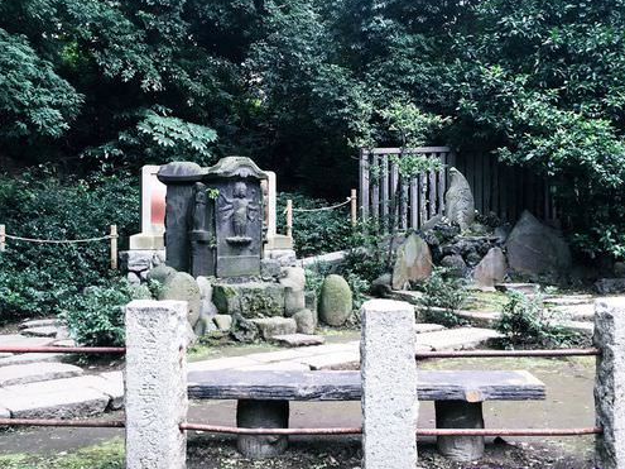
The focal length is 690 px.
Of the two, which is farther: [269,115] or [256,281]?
[269,115]

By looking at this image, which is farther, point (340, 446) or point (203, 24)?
point (203, 24)

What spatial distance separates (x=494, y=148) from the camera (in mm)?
12813

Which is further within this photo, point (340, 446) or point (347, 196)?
point (347, 196)

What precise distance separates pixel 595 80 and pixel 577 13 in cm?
145

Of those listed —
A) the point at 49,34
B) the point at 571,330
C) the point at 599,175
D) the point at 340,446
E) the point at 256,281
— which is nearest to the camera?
the point at 340,446

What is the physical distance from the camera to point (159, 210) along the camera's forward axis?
11.1m

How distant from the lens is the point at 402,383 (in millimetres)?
3402

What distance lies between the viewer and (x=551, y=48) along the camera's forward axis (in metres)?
11.6

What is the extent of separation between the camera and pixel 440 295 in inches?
353

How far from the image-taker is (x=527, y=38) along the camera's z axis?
11926 mm

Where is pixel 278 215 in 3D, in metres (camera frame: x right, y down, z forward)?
(-0.71, -0.39, 14.41)

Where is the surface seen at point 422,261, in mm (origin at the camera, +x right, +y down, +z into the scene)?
(1740, 420, 10950)

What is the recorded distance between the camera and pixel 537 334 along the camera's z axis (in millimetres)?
7016

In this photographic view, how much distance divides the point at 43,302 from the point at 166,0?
24.2 feet

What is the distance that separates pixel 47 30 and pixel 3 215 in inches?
139

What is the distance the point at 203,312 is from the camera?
7937mm

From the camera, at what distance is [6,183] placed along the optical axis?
545 inches

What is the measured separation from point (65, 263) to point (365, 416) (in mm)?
9124

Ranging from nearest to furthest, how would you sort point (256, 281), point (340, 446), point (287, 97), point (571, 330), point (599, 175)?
point (340, 446)
point (571, 330)
point (256, 281)
point (599, 175)
point (287, 97)

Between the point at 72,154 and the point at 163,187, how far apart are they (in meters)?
6.26

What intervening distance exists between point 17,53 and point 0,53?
9.8 inches

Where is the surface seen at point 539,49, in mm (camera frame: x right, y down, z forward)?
(3907, -3169, 11842)
